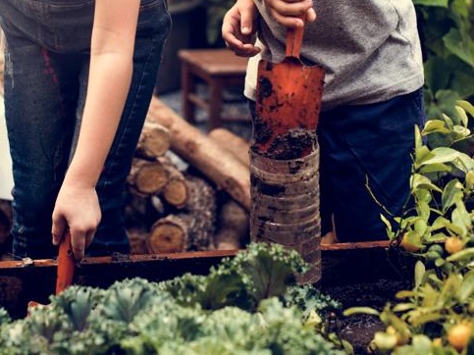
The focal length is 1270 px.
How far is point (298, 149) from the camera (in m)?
1.356
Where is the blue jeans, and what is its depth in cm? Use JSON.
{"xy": [366, 162], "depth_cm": 166.6}
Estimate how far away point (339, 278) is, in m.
1.512
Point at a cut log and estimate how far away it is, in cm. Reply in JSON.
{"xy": [204, 154], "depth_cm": 251.1}
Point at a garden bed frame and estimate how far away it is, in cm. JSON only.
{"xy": [154, 269], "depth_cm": 146.3}
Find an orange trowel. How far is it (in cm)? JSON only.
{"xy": [289, 92], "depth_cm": 136.5}
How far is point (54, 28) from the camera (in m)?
1.608
